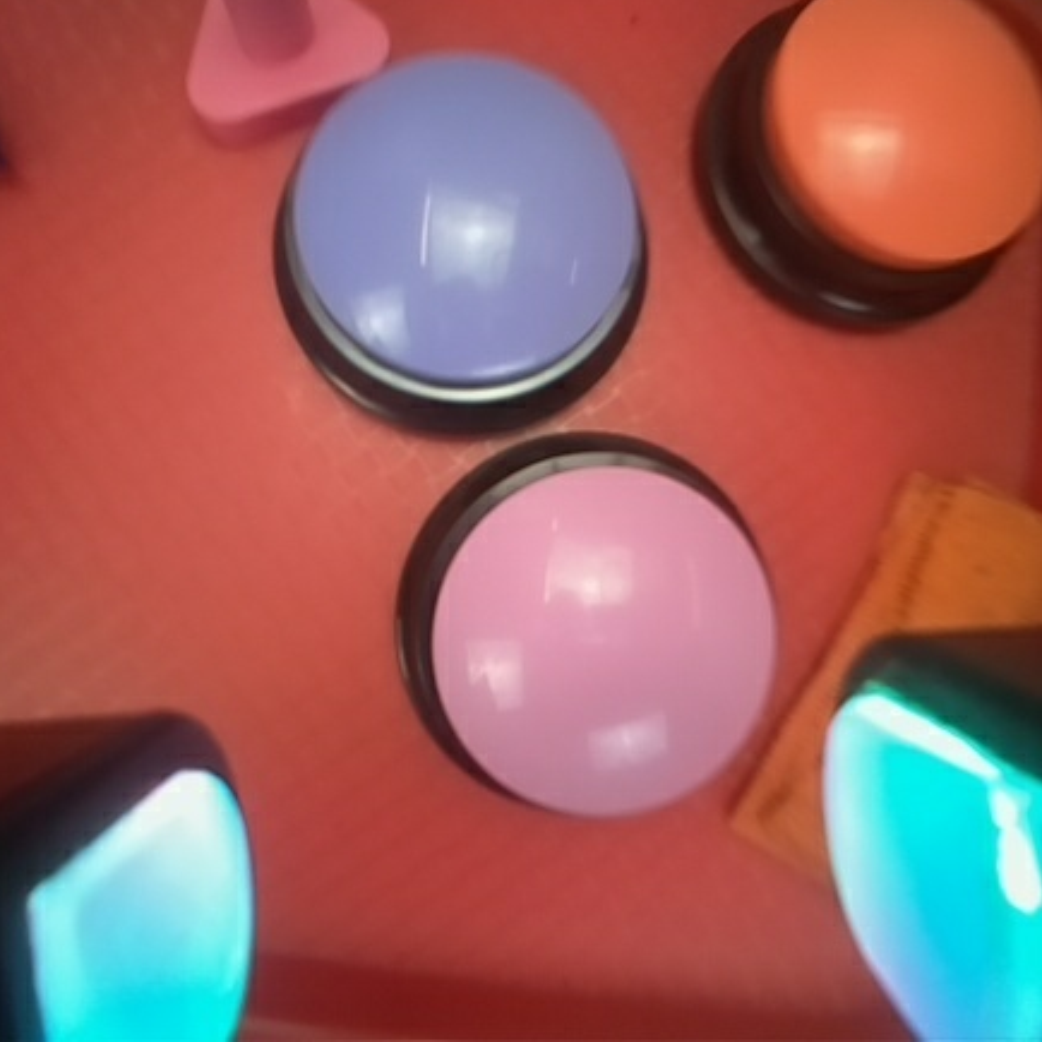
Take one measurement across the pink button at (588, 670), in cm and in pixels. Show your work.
Actual span: about 7.9 cm
Opposite edges: (588, 435), (588, 815)
Span in pixels = 815 - 435 = 380 px
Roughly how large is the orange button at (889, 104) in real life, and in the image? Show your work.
Actual span: about 7.0 cm
Opposite edges: (799, 14), (1016, 231)
Span in pixels = sqrt((1016 - 799)^2 + (231 - 14)^2) = 307 px
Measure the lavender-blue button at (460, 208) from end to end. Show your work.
Actual span: about 8.0 cm
Opposite edges: (460, 56), (460, 428)
Span in pixels = 428 - 56 = 372 px
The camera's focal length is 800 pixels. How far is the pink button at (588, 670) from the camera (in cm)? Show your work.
Distance = focal length * actual span / span in pixels = 800 * 7.9 / 380 = 16.6 cm
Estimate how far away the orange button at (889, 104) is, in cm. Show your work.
Distance = focal length * actual span / span in pixels = 800 * 7.0 / 307 = 18.2 cm
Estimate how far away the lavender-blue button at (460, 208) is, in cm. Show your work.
Distance = focal length * actual span / span in pixels = 800 * 8.0 / 372 = 17.2 cm
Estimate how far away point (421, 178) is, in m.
0.16
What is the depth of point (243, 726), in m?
0.18
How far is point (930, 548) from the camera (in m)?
0.19
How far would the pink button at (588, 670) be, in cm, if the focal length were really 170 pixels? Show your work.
Distance = focal length * actual span / span in pixels = 170 * 7.9 / 380 = 3.5 cm
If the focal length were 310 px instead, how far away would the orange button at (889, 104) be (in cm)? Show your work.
Distance = focal length * actual span / span in pixels = 310 * 7.0 / 307 = 7.1 cm
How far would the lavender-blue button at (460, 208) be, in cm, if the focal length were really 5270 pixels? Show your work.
Distance = focal length * actual span / span in pixels = 5270 * 8.0 / 372 = 113.3 cm
